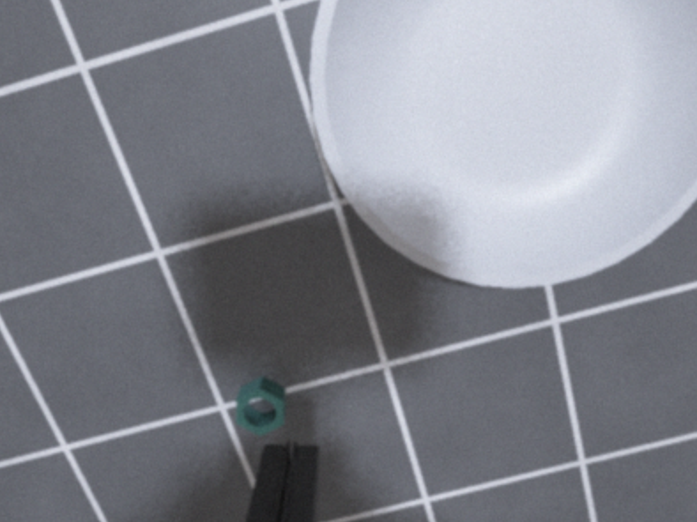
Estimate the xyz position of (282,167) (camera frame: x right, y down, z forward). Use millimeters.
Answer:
(-16, -23, 138)

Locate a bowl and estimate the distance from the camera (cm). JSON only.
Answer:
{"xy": [533, 76], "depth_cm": 12.7}

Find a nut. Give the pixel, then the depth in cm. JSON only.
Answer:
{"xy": [255, 416], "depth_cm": 15.8}

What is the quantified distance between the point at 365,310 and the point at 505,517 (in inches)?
3.22

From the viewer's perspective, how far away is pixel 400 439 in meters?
0.165

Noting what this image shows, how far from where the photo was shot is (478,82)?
12.7 centimetres

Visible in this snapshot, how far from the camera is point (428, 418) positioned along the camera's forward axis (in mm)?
162

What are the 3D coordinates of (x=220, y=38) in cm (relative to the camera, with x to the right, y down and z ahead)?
(-3.0, -5.2, 12.8)

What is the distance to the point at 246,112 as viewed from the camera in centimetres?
13.4

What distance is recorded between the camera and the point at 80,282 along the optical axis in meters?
0.148

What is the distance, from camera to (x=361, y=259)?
0.146 m

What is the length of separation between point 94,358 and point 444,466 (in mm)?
105

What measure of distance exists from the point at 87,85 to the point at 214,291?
0.059 meters

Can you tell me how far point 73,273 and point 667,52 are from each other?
154 millimetres

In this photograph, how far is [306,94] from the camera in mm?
132

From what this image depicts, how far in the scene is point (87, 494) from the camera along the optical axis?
0.171 meters
